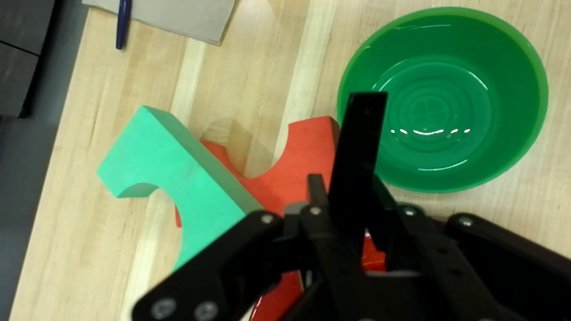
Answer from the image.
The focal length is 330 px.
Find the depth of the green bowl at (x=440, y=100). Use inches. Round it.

Somewhere near 10in.

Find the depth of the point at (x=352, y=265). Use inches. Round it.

Somewhere near 3in.

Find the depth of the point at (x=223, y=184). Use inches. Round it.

Somewhere near 9in.

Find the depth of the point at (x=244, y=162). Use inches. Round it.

Somewhere near 12in.

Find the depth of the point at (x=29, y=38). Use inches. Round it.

Somewhere near 71in.

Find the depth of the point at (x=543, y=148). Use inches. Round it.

Somewhere near 9in.

